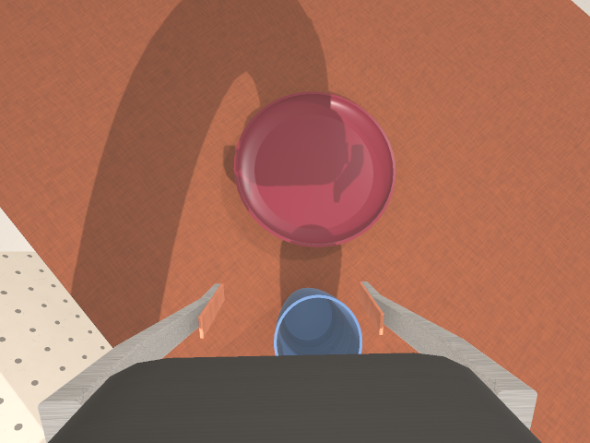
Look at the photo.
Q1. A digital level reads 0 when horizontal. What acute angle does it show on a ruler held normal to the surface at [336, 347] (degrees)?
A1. 4°.

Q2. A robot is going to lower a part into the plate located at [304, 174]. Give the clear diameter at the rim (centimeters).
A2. 17 cm.

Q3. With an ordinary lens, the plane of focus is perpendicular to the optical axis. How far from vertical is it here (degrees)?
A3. 81°.

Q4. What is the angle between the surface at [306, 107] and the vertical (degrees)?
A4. 66°.

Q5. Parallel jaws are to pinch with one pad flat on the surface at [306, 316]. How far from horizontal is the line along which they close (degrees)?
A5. 90°.

